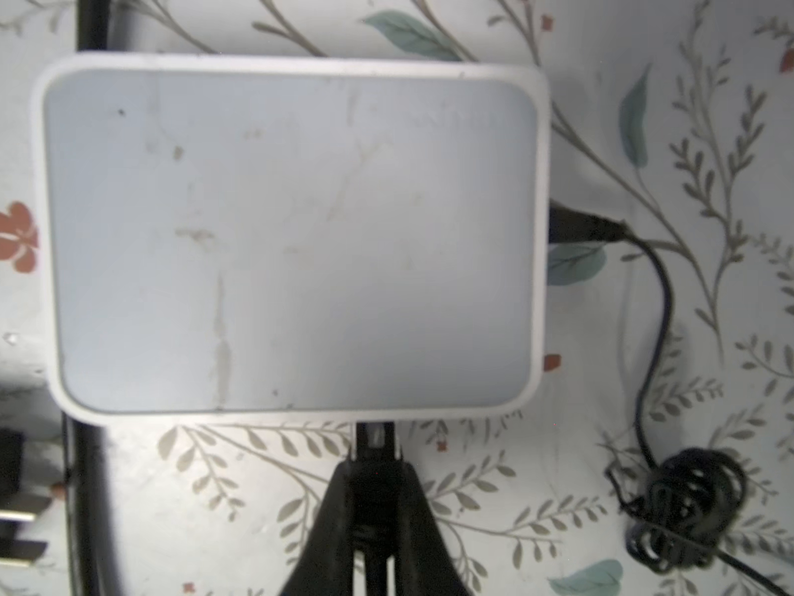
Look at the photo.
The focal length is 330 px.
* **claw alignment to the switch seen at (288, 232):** 0.7 inches to the left / 2.6 inches up
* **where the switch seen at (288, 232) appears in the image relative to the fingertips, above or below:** above
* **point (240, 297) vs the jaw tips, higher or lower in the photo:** higher
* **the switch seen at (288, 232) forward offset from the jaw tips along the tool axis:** 0.4 inches
